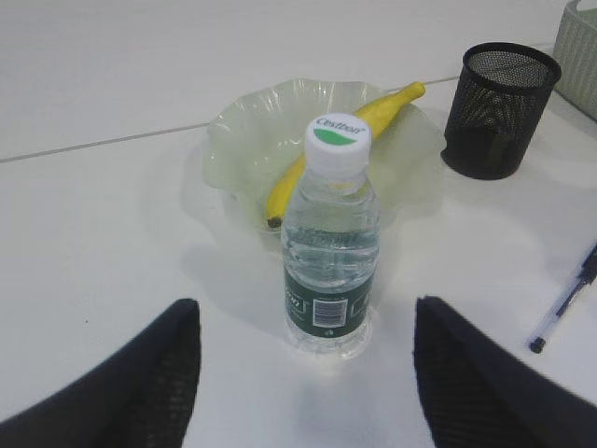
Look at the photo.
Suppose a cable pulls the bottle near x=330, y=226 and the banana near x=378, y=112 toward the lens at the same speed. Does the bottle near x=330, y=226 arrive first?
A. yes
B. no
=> A. yes
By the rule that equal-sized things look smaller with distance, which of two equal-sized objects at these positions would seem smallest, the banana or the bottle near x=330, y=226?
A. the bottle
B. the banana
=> B. the banana
